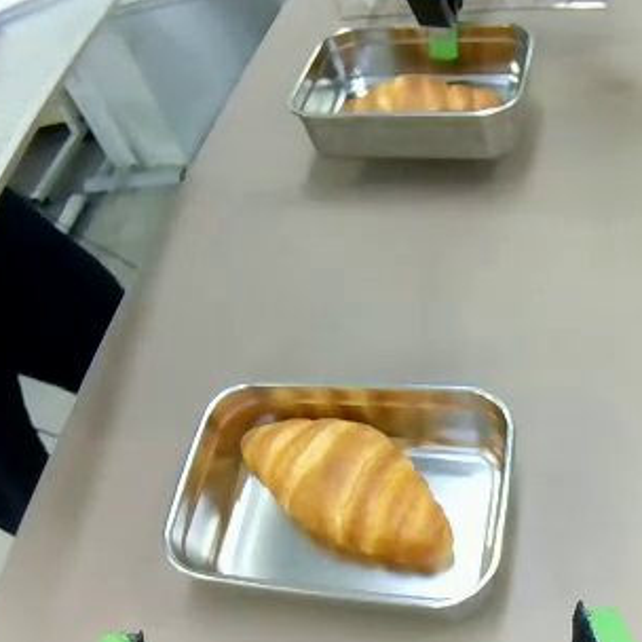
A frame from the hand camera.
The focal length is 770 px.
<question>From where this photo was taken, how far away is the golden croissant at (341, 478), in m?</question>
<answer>Close to 0.42 m.</answer>
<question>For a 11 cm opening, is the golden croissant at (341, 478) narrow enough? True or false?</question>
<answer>True.</answer>
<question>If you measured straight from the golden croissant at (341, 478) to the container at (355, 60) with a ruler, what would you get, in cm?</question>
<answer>roughly 41 cm</answer>
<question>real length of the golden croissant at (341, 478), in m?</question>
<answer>About 0.12 m.</answer>
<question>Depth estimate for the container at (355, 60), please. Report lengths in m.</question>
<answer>About 0.64 m.</answer>
